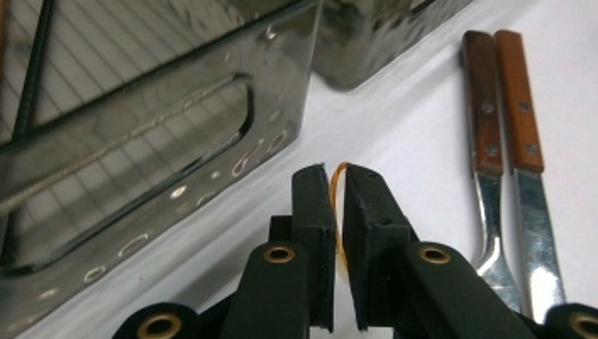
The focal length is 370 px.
**Question:** From where the camera sits, does point column 253, row 111 lie nearer than point column 380, row 61? Answer yes or no.
**Answer:** Yes.

**Question:** Which would the camera see as farther away: point column 497, row 36 or point column 7, row 177? Tell me briefly.
**Answer:** Farther: point column 497, row 36

**Question:** How far would I have to move to get from point column 497, row 36 to point column 95, row 7 in a straight line? Tell me briefly.
**Answer:** I get 9.1 inches.

**Question:** Which is closest to the camera between point column 95, row 7 and point column 170, row 104? Tell me briefly.
**Answer:** That would be point column 170, row 104.

**Question:** What's the depth to point column 219, row 19? Tell me briefly.
**Answer:** That's 7.0 inches.

**Question:** Report the point-to-point distance between point column 253, row 111 and point column 219, row 19. Tell me briefly.
**Answer:** Somewhere around 3.0 inches.

